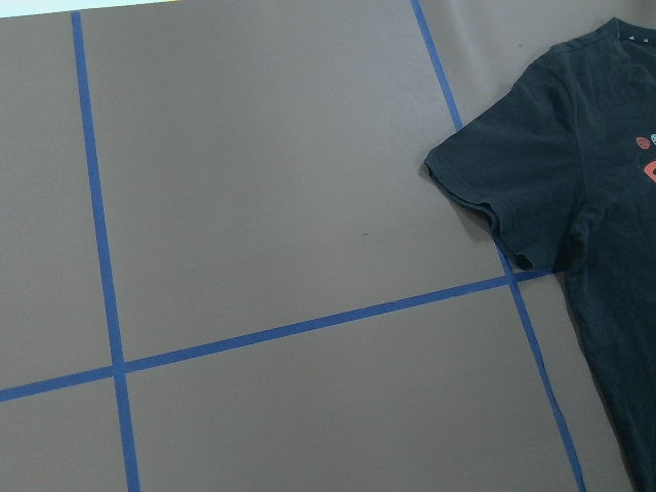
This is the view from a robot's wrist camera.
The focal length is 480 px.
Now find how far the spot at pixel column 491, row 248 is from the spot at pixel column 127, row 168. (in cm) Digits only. 39.3
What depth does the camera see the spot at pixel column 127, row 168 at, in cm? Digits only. 48.8
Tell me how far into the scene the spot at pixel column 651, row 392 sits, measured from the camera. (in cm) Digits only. 49.5
